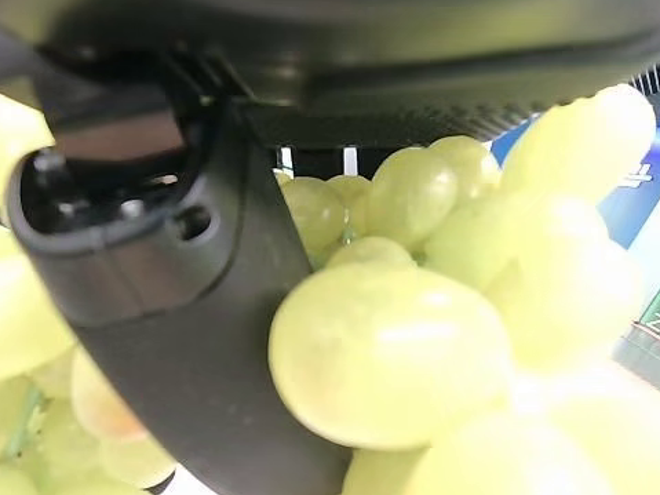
Operator: If you measured straight from point (230, 116) to point (228, 457) with a ruler, what would you get?
Robot: ~0.060 meters
Operator: Please determine how far apart point (527, 144) and point (527, 211) are.
Robot: ~0.025 meters
Operator: How far away does point (527, 144) sit from the point where this was shot?
Robot: ~0.084 meters
Operator: Length of the straight line joining point (617, 3) and point (492, 277)?
Robot: ~0.040 meters
Operator: Who's farther from the camera here, point (431, 135) or point (617, 3)?
Robot: Point (431, 135)
Operator: Point (527, 211) — depth?
Robot: ~0.067 meters
